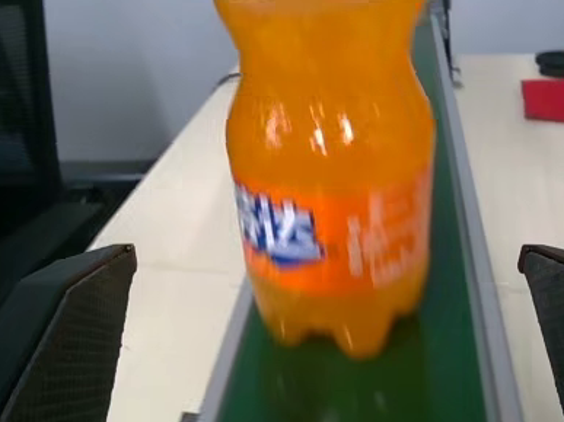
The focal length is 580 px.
At what distance from the camera does the spot at pixel (x=367, y=355) appear (inches)? Roughly is fine. 7 in.
How far back from the lens is the bottle near (x=331, y=168) (inches)? Roughly is fine. 6 in.
Depth-wise, which is further back, the spot at pixel (x=496, y=118) or the spot at pixel (x=507, y=186)? The spot at pixel (x=496, y=118).
please estimate depth for the spot at pixel (x=471, y=403)
In inches, please. Roughly is fine. 7 in.
How much is the distance from the spot at pixel (x=384, y=271) to the spot at pixel (x=283, y=41) (inches)? Roughly is fine. 3 in.
If I drew a straight line from the spot at pixel (x=354, y=143) to the spot at pixel (x=507, y=186), how long would it be (inches)? Roughly is fine. 11 in.
How far back from the lens is the spot at pixel (x=384, y=271) (inches)? Roughly is fine. 7 in.
What depth does the camera see the spot at pixel (x=354, y=143) at (inches)? Roughly is fine. 6 in.
